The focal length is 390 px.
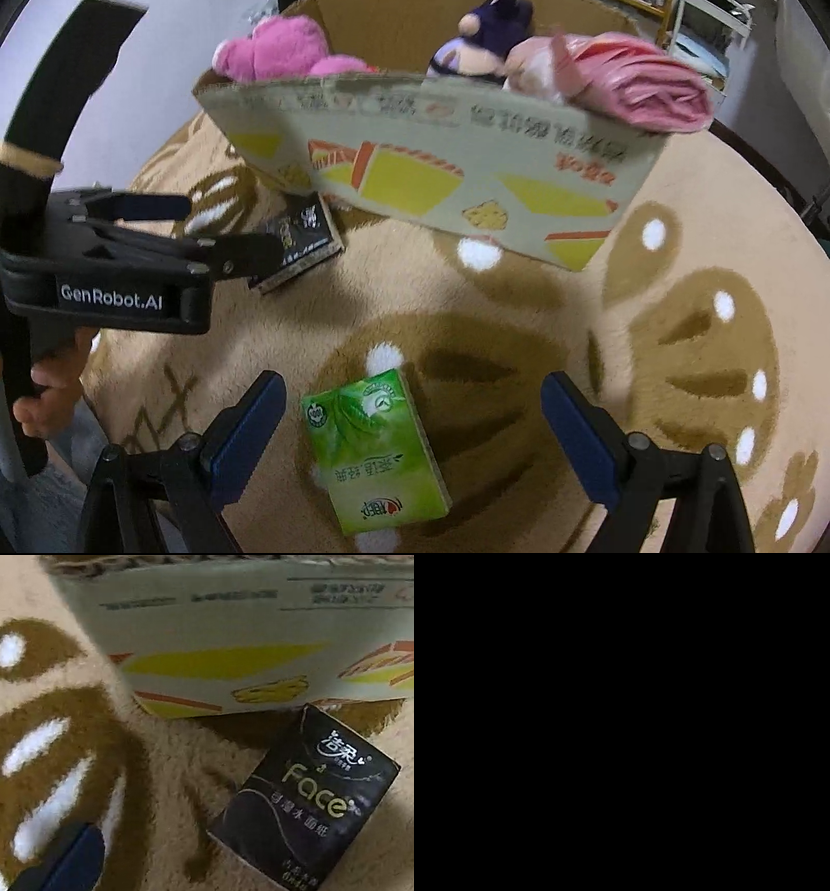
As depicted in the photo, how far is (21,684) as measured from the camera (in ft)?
0.593

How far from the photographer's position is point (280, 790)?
0.142m

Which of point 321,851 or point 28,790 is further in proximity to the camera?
point 28,790

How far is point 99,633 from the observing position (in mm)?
89

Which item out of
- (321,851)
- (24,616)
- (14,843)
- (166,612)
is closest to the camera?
(166,612)

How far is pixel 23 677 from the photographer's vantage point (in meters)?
0.182

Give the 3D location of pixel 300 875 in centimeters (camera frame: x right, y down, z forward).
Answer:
(3.3, 5.6, 13.3)

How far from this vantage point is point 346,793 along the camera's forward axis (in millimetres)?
137

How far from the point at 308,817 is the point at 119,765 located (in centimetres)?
8.5

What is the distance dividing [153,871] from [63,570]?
13.2cm

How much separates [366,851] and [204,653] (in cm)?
11.1

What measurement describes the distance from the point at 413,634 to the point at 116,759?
0.131 metres

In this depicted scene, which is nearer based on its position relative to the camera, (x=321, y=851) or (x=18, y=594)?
(x=321, y=851)

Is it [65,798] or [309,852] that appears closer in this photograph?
[309,852]

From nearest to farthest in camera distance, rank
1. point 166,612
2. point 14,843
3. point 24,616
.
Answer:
point 166,612, point 14,843, point 24,616

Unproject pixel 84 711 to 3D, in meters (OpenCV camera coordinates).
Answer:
(-0.057, -0.005, 0.176)

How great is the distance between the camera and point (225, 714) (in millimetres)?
175

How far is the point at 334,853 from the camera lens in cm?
13.2

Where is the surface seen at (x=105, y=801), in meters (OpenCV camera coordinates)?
(-0.046, 0.035, 0.170)

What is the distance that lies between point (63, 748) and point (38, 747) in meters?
0.013

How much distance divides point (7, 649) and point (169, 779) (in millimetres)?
111

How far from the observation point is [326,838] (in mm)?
134

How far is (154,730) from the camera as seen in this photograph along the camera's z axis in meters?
0.174
